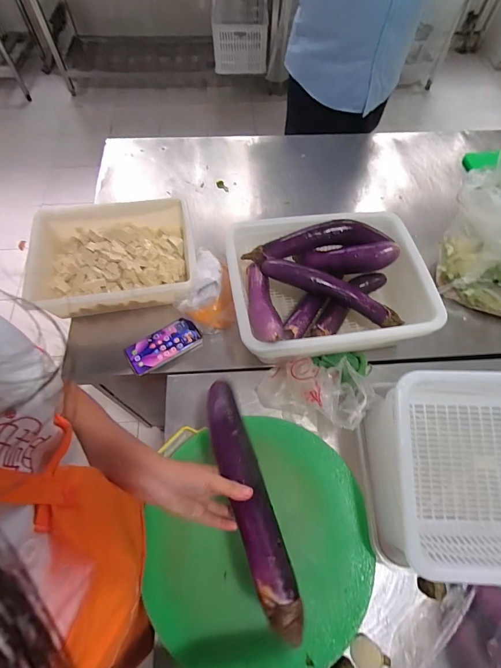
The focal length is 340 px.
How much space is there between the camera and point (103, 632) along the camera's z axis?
0.932 feet

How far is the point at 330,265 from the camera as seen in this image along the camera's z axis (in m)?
0.728

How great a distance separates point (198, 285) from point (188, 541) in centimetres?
47.1

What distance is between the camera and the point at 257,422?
24.71 inches

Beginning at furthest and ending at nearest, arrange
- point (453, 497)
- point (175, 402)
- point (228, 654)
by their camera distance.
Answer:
1. point (175, 402)
2. point (453, 497)
3. point (228, 654)

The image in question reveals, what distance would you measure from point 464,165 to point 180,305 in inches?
39.03

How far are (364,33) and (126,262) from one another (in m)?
0.948

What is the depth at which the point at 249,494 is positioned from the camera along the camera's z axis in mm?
435

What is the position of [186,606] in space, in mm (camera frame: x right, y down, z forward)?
(-97, 413, 510)

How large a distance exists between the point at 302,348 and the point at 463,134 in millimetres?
1088

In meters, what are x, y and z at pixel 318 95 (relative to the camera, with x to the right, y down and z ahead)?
(0.241, -0.842, 1.190)

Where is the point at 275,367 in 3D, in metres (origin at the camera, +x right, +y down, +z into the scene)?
(0.053, 0.072, 0.728)

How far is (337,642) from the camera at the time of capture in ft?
1.596

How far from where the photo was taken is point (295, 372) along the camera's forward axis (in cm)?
63.1

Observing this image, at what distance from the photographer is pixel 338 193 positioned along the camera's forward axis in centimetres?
100.7

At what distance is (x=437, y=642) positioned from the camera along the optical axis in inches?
19.21

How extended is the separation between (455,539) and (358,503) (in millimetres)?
145

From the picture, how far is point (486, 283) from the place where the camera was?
749mm

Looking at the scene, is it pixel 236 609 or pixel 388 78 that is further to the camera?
pixel 388 78

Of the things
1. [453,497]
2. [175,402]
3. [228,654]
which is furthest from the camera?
[175,402]

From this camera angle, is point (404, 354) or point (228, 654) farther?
point (404, 354)

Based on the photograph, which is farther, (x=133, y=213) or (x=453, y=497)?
(x=133, y=213)

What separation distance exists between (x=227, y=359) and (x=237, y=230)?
0.283m
